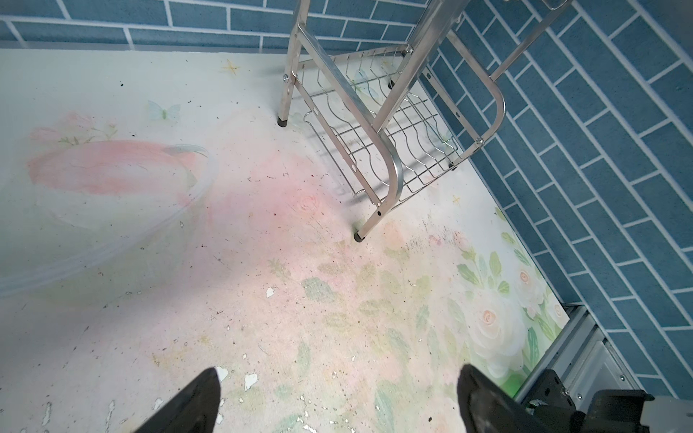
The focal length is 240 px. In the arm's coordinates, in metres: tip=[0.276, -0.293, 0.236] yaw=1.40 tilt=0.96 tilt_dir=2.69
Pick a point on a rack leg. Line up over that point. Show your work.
Rack leg: pixel (290, 93)
Spot straight below the gripper: (266, 359)
Gap right in the image ≈ -0.016 m (measured in the arm's xy plane; from this camera angle, the point appears right of the landing spot)
Gap up in the image ≈ 0.334 m
Image right, in the arm's axes = (cos(yaw), sin(yaw)) = (cos(1.40), sin(1.40)) = (0.170, 0.985)
Image up, in the arm's axes = (-sin(yaw), cos(yaw)) = (-0.985, 0.170)
Move = gap right × image right + gap up × image up = -0.016 × (0.170, 0.985) + 0.334 × (-0.985, 0.170) = (-0.332, 0.041) m
Goal = tip + move = (0.276, -0.293) + (-0.332, 0.041) = (-0.056, -0.252) m
Distance to move = √((-0.332)² + 0.041²) = 0.335 m
Lined up before moving (within 0.02 m)? 0.335 ≥ 0.02, so no
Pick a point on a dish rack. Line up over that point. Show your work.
Dish rack: pixel (347, 86)
Spot straight below the gripper: (266, 359)
Gap right in the image ≈ 0.038 m
Gap up in the image ≈ 0.262 m
Image right, in the arm's axes = (cos(yaw), sin(yaw)) = (cos(1.40), sin(1.40)) = (0.170, 0.985)
Image up, in the arm's axes = (-sin(yaw), cos(yaw)) = (-0.985, 0.170)
Move = gap right × image right + gap up × image up = 0.038 × (0.170, 0.985) + 0.262 × (-0.985, 0.170) = (-0.252, 0.082) m
Goal = tip + move = (0.276, -0.293) + (-0.252, 0.082) = (0.024, -0.211) m
Distance to move = √((-0.252)² + 0.082²) = 0.265 m
Lined up before moving (within 0.02 m)? 0.265 ≥ 0.02, so no
